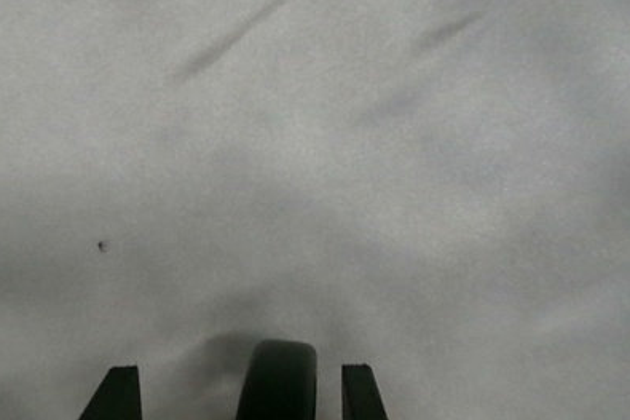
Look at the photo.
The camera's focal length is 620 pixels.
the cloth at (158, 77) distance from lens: 18.1 cm
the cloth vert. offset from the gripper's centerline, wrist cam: 8.3 cm up
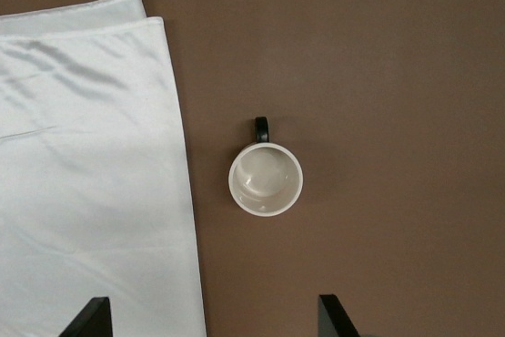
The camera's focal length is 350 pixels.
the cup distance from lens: 52.9 cm
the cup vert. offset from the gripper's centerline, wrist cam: 1.2 cm up
